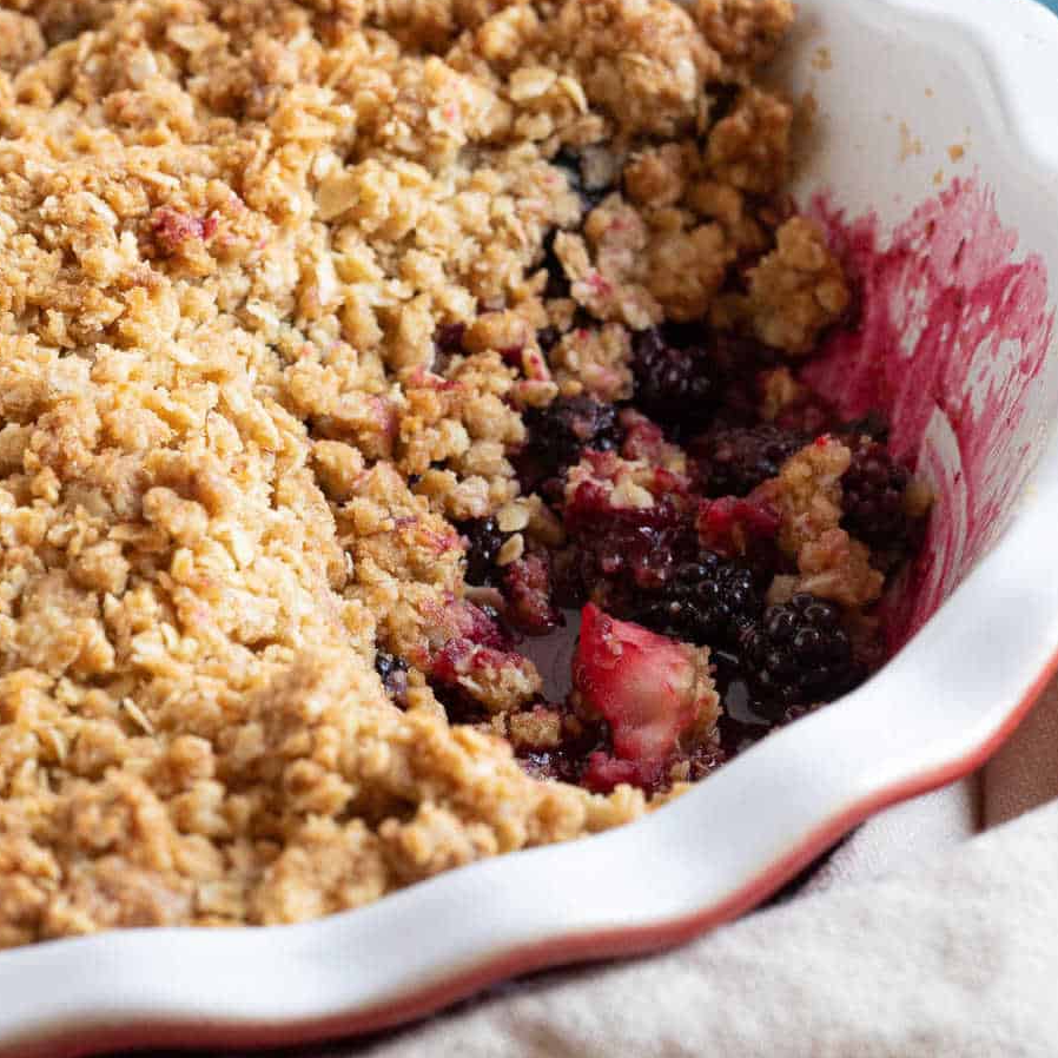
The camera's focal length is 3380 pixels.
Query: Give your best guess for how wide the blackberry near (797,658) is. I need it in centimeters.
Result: 2.0
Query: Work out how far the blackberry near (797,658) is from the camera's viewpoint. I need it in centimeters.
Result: 49.4
